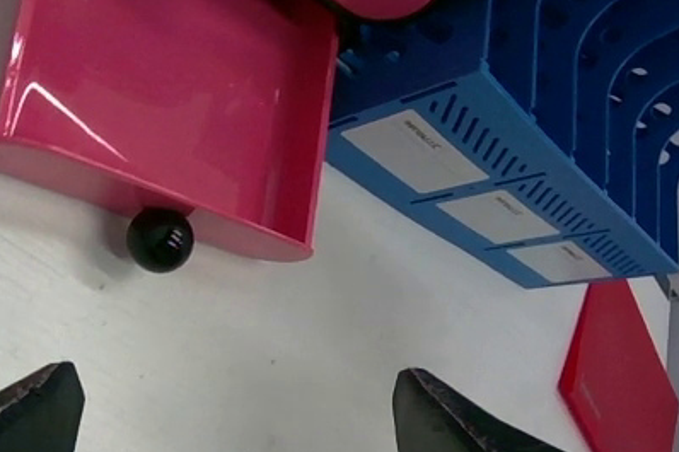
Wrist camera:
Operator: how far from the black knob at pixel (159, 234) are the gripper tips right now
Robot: 15.8 cm
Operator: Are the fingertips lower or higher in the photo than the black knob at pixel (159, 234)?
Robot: lower
